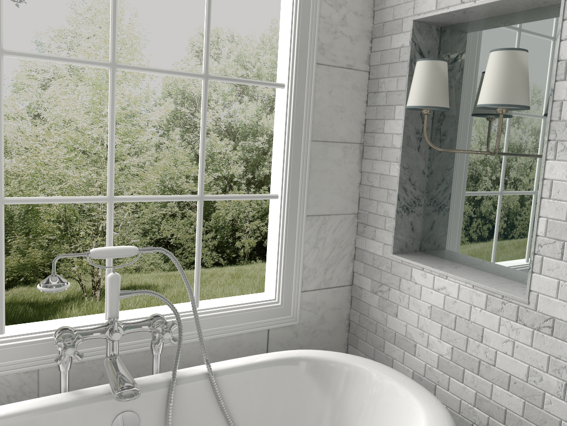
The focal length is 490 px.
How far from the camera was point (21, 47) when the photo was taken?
240 inches

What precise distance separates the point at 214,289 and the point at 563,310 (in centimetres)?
668

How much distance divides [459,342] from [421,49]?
131 centimetres

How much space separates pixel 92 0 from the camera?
644cm

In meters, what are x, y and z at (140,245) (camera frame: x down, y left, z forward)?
(0.78, 2.09, 7.19)

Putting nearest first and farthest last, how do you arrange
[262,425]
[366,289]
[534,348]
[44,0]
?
[534,348] < [262,425] < [366,289] < [44,0]

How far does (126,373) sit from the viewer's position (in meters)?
1.74

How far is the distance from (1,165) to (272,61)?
6514 mm

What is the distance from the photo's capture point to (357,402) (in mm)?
2027

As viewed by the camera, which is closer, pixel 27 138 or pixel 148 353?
pixel 148 353

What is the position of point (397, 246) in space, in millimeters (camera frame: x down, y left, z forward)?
(258, -551, 2364)

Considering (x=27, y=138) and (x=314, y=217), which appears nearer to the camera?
(x=314, y=217)

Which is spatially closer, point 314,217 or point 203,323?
point 203,323

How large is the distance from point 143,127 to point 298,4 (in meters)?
5.18

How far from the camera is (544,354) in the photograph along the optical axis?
5.63 feet

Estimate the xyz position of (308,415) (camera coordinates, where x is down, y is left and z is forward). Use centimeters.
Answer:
(94, -10, 208)

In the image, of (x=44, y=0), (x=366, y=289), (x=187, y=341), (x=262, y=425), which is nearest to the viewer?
(x=262, y=425)

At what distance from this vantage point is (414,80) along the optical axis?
208cm

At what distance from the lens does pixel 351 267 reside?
2.60 m

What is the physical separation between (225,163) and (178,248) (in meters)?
1.49

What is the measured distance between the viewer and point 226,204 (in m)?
7.81

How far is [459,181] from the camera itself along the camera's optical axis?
224 cm

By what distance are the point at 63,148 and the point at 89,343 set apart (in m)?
5.15
